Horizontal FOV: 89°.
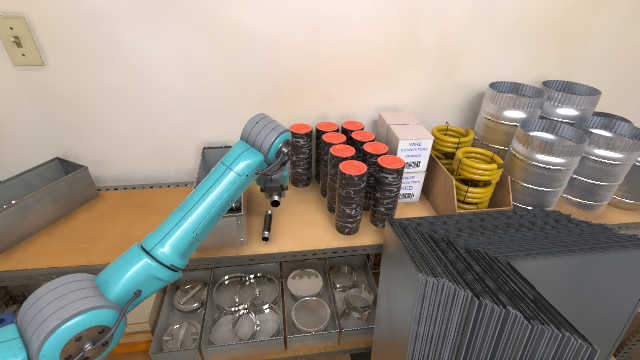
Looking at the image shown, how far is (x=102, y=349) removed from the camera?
451 mm

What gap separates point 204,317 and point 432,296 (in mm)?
797

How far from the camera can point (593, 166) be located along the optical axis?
0.83 meters

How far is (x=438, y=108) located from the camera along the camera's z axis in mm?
1055

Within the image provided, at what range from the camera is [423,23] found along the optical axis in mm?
903

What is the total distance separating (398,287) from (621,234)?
0.55 m

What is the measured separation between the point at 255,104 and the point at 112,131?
0.42 metres

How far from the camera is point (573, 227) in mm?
778

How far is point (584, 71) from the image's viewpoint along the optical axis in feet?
3.47

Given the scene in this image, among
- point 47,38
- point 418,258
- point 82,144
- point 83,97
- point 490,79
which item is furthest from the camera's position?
point 490,79

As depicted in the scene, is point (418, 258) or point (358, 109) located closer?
point (418, 258)

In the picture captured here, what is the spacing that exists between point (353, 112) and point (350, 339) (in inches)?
28.95

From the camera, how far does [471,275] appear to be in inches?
24.64

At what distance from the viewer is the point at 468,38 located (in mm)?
944

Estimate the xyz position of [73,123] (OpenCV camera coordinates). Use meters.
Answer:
(-0.690, -0.158, 0.918)

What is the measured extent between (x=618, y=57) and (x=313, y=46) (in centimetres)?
98.3

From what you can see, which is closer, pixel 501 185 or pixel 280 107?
pixel 501 185

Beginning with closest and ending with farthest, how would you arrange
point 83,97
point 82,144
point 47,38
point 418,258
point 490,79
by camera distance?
point 418,258 < point 47,38 < point 83,97 < point 82,144 < point 490,79

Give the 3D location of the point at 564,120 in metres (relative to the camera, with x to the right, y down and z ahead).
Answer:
(0.691, -0.168, 0.926)

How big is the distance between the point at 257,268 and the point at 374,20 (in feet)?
3.09

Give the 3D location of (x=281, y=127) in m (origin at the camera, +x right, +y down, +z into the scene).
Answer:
(-0.068, -0.093, 0.579)

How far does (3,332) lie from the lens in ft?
1.35
